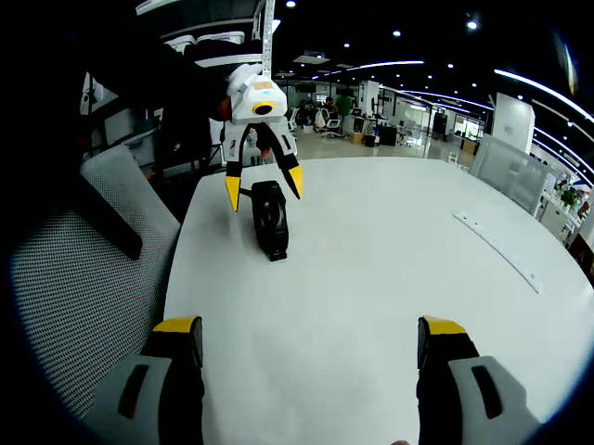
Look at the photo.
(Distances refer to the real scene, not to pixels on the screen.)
straight-line distance the point at (148, 156) to the point at (317, 118) = 445 cm
straight-line distance the point at (374, 108) to the point at (304, 305) = 590 cm
straight-line distance the point at (370, 145) to the point at (336, 252) = 461 cm
the point at (336, 252) depth value = 28 cm
the point at (148, 156) observed depth = 98 cm
farther from viewpoint the point at (358, 336) vs the point at (304, 305) = The point at (304, 305)
the point at (370, 145) observed depth = 415 cm
